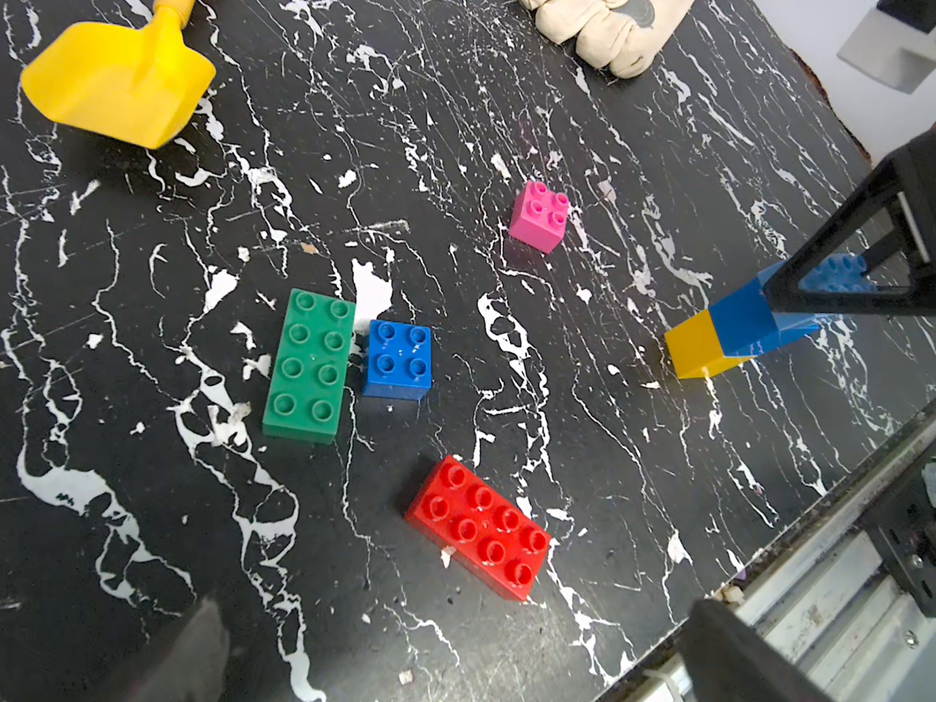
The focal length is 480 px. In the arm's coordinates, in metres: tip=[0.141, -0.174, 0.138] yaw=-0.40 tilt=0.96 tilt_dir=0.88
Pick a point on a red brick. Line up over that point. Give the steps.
Red brick: pixel (479, 526)
Spot straight below the gripper: (344, 608)
Offset right in the image ≈ 0.053 m
Offset up in the image ≈ 0.031 m
Image right, in the arm's axes = (cos(yaw), sin(yaw)) = (cos(-0.40), sin(-0.40)) = (0.921, -0.389)
Image up, in the arm's axes = (-sin(yaw), cos(yaw)) = (0.389, 0.921)
Move = offset right * image right + offset up * image up = 0.053 * (0.921, -0.389) + 0.031 * (0.389, 0.921) = (0.061, 0.008) m
New position = tip + move = (0.141, -0.174) + (0.061, 0.008) = (0.202, -0.166) m
Distance to move = sqrt(0.061^2 + 0.008^2) = 0.062 m
Lined up to begin with (within 0.02 m)? 0.062 >= 0.02, so no
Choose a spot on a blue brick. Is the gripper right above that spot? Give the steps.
Blue brick: pixel (397, 358)
Spot straight below the gripper: (344, 608)
Offset right in the image ≈ 0.012 m
Offset up in the image ≈ 0.103 m
Image right, in the arm's axes = (cos(yaw), sin(yaw)) = (cos(-0.40), sin(-0.40)) = (0.921, -0.389)
Image up, in the arm's axes = (-sin(yaw), cos(yaw)) = (0.389, 0.921)
Move = offset right * image right + offset up * image up = 0.012 * (0.921, -0.389) + 0.103 * (0.389, 0.921) = (0.051, 0.090) m
New position = tip + move = (0.141, -0.174) + (0.051, 0.090) = (0.192, -0.084) m
Distance to move = sqrt(0.051^2 + 0.090^2) = 0.103 m
Lined up (within 0.02 m)? 0.103 >= 0.02, so no
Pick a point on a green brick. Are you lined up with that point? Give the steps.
Green brick: pixel (310, 365)
Spot straight below the gripper: (344, 608)
Offset right in the image ≈ -0.029 m
Offset up in the image ≈ 0.093 m
Image right, in the arm's axes = (cos(yaw), sin(yaw)) = (cos(-0.40), sin(-0.40)) = (0.921, -0.389)
Image up, in the arm's axes = (-sin(yaw), cos(yaw)) = (0.389, 0.921)
Move = offset right * image right + offset up * image up = -0.029 * (0.921, -0.389) + 0.093 * (0.389, 0.921) = (0.009, 0.097) m
New position = tip + move = (0.141, -0.174) + (0.009, 0.097) = (0.150, -0.077) m
Distance to move = sqrt(0.009^2 + 0.097^2) = 0.097 m
Lined up (within 0.02 m)? 0.097 >= 0.02, so no
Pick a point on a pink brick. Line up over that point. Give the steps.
Pink brick: pixel (539, 214)
Spot straight below the gripper: (344, 608)
Offset right in the image ≈ 0.095 m
Offset up in the image ≈ 0.207 m
Image right, in the arm's axes = (cos(yaw), sin(yaw)) = (cos(-0.40), sin(-0.40)) = (0.921, -0.389)
Image up, in the arm's axes = (-sin(yaw), cos(yaw)) = (0.389, 0.921)
Move = offset right * image right + offset up * image up = 0.095 * (0.921, -0.389) + 0.207 * (0.389, 0.921) = (0.168, 0.154) m
New position = tip + move = (0.141, -0.174) + (0.168, 0.154) = (0.309, -0.020) m
Distance to move = sqrt(0.168^2 + 0.154^2) = 0.228 m
Lined up to begin with (within 0.02 m)? 0.228 >= 0.02, so no
